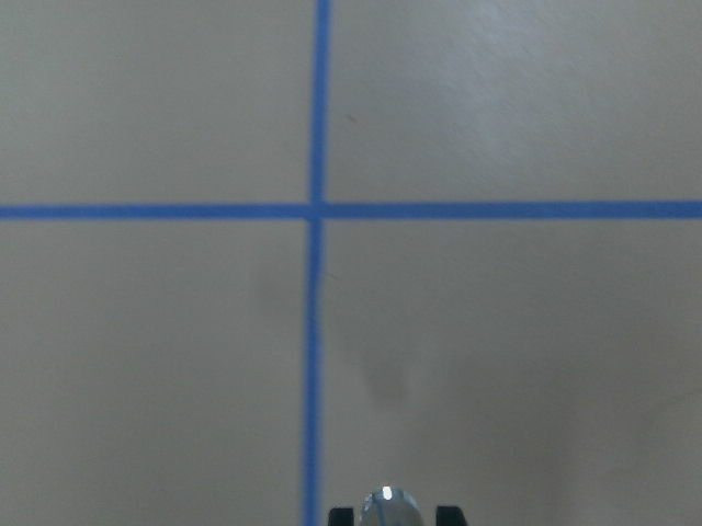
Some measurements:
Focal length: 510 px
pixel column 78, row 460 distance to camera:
12.9 inches.
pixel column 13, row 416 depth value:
13.4 inches.
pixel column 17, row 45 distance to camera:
15.0 inches.
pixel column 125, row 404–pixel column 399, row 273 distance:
7.7 inches.
